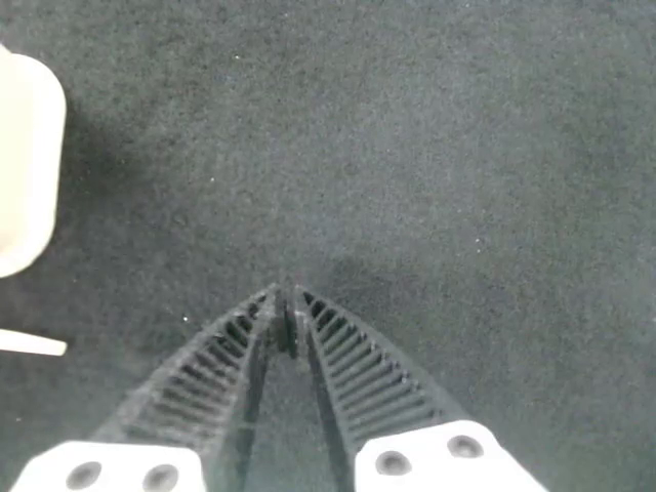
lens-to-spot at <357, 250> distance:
5.7 inches
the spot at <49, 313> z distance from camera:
5.5 inches
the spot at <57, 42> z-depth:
5.9 inches
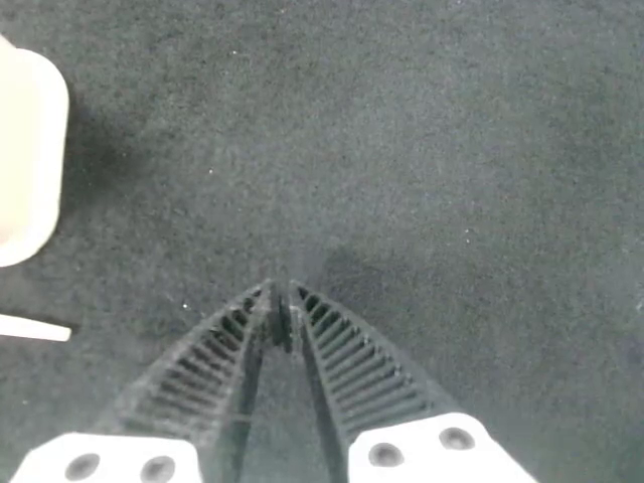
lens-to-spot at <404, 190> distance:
5.9 inches
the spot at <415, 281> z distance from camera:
5.8 inches
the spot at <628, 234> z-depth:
6.0 inches
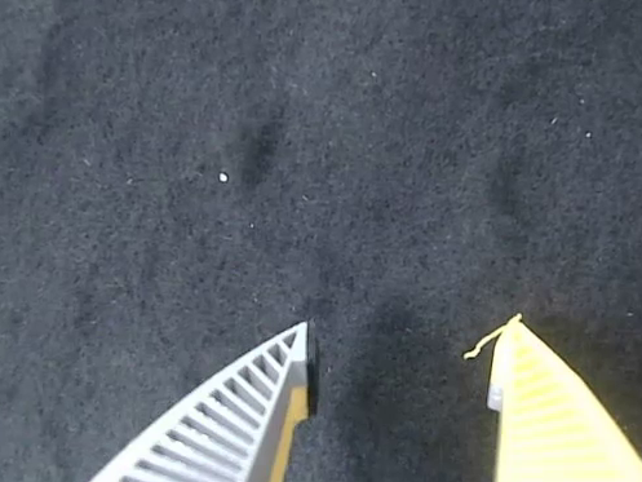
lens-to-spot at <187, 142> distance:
6.4 inches
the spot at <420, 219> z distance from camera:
5.6 inches
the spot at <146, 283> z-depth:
6.2 inches
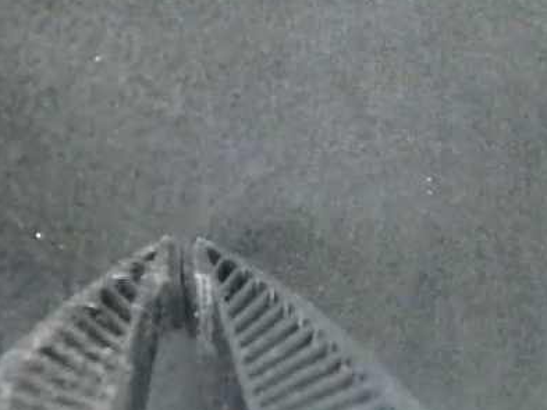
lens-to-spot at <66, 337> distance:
3.9 inches
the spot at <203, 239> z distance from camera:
5.5 inches
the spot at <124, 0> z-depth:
5.9 inches
